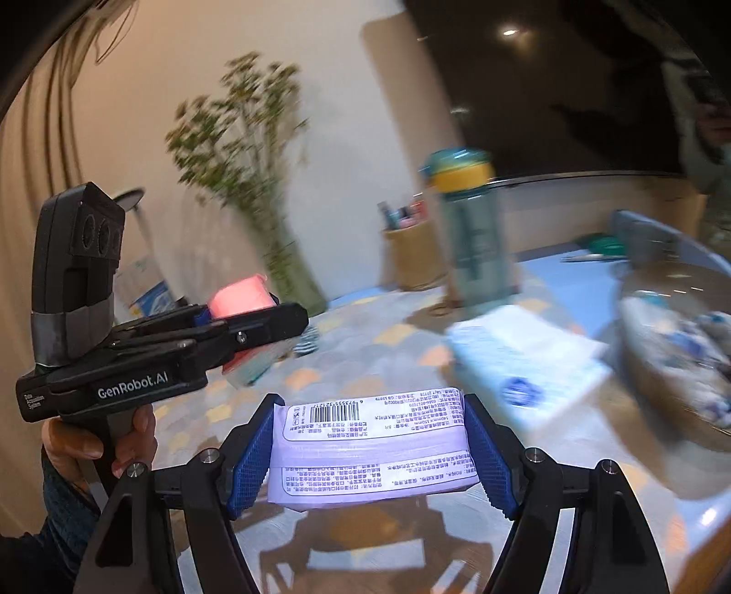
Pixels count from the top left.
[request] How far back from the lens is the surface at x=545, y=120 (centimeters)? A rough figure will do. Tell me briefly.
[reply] Its depth is about 30 cm.
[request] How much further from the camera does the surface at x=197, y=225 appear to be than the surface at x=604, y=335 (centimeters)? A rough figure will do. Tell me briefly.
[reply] Just about 31 cm.
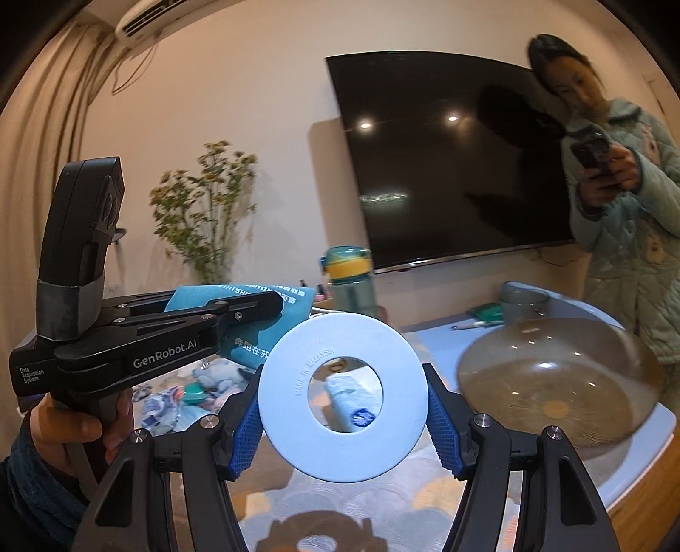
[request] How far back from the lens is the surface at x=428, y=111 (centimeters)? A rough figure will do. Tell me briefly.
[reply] Its depth is about 45 cm.
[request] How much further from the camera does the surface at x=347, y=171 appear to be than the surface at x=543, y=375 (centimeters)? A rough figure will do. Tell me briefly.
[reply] Just about 29 cm.
